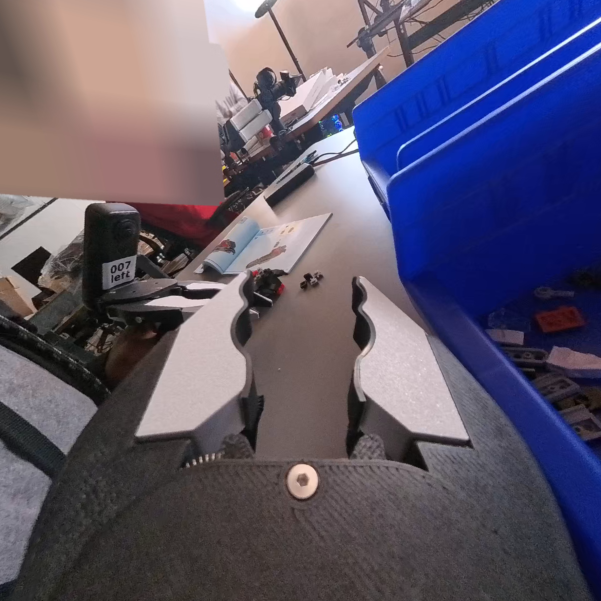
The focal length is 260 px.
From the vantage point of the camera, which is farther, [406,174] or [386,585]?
[406,174]

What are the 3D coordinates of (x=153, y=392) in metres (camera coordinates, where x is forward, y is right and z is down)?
(0.071, -0.039, 0.025)

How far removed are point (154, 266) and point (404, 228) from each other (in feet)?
6.518

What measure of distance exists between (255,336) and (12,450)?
0.189 meters

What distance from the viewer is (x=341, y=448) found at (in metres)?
0.160

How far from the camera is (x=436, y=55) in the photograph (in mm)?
263

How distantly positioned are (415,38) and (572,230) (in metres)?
3.882

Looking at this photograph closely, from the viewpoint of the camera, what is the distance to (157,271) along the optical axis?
1.829 m

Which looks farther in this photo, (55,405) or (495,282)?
(55,405)

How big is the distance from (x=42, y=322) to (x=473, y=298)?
6.967ft

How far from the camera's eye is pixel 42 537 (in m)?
0.046

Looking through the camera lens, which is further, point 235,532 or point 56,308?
point 56,308

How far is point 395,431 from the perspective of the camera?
0.064m

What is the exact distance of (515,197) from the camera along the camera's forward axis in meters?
0.124

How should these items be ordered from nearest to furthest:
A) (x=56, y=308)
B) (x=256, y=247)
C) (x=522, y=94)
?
(x=522, y=94), (x=256, y=247), (x=56, y=308)

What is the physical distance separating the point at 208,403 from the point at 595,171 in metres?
0.185

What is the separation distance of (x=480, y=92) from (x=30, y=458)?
0.483m

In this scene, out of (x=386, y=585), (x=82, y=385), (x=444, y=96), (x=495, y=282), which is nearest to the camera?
(x=386, y=585)

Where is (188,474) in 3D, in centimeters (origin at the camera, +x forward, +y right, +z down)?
(5.2, -2.2, 3.4)

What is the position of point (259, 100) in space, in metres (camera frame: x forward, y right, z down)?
(1.280, -0.195, -0.971)

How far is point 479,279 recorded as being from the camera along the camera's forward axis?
0.484 feet

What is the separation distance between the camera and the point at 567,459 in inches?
2.75

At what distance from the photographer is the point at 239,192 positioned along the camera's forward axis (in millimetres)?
1465
